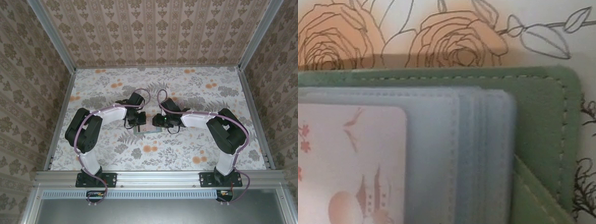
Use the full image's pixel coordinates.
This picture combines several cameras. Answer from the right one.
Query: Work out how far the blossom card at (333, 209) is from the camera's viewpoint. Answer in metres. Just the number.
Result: 0.103
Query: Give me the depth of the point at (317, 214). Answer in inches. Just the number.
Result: 4.2
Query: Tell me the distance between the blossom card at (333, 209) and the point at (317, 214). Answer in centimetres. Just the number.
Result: 0.7
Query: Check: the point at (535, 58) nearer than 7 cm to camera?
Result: No
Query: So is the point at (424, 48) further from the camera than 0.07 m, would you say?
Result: Yes
